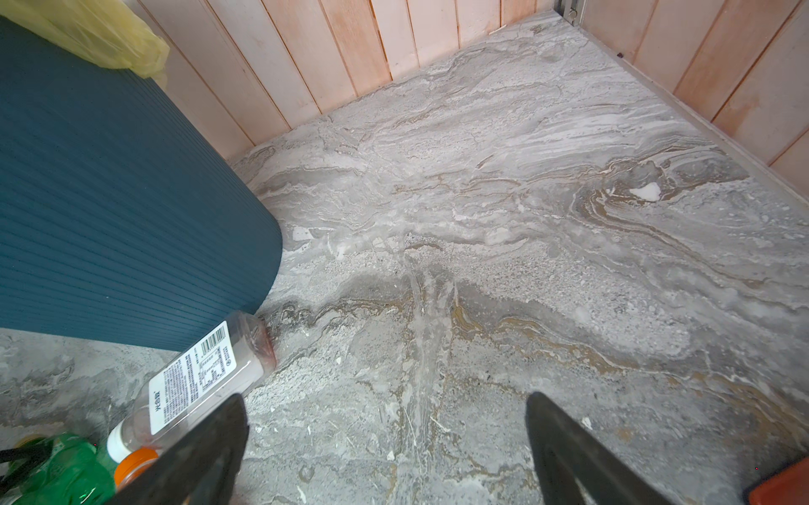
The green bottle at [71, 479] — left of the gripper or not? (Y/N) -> Y
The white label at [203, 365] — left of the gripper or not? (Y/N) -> Y
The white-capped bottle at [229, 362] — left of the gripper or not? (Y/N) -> Y
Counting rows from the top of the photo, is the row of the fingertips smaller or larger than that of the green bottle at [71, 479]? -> smaller
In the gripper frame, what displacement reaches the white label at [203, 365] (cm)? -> left 16.9 centimeters, down 12.7 centimeters and forward 13.2 centimeters
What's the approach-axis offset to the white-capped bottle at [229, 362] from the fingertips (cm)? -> 12.6 centimeters
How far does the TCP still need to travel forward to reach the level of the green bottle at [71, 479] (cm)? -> 8.2 centimeters
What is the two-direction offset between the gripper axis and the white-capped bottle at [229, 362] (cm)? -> left 13.9 centimeters and down 11.7 centimeters
